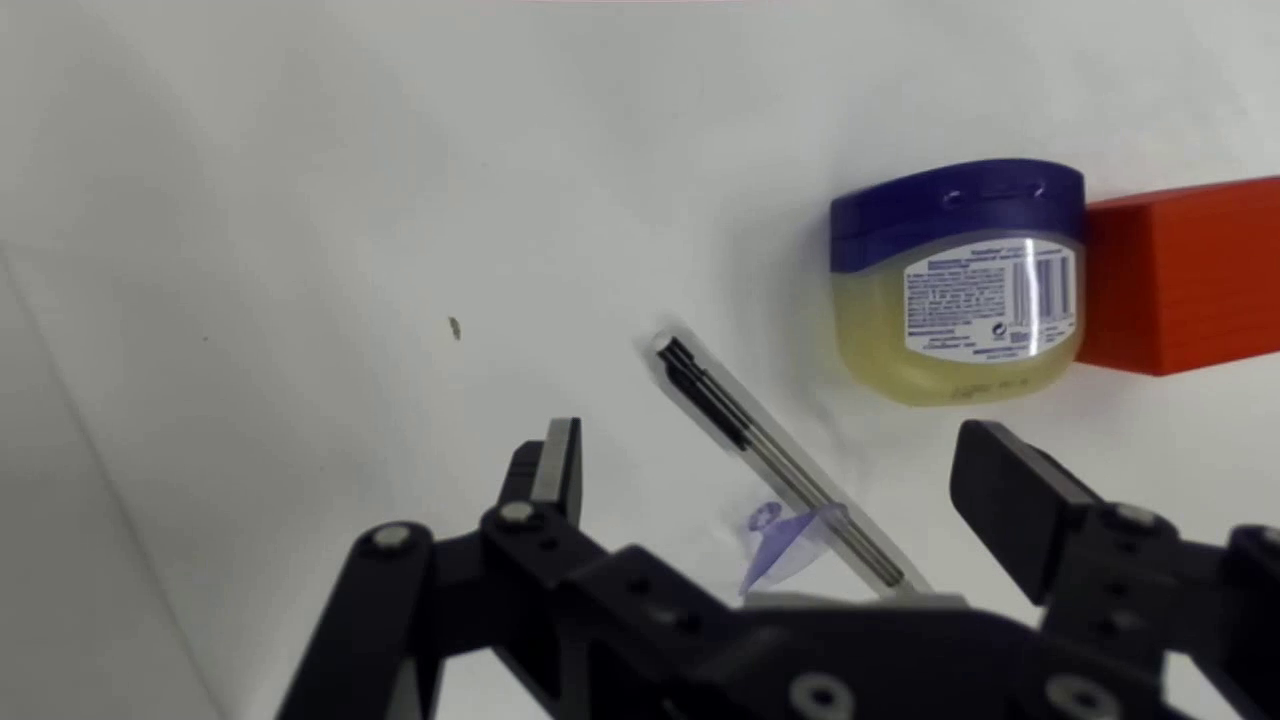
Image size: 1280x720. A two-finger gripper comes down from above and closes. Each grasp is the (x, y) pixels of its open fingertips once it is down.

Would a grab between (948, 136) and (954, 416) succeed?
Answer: Yes

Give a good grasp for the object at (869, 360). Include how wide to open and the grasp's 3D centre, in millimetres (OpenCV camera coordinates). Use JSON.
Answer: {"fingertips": [[926, 415], [957, 151]], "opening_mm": 84, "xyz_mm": [100, -23, 218]}

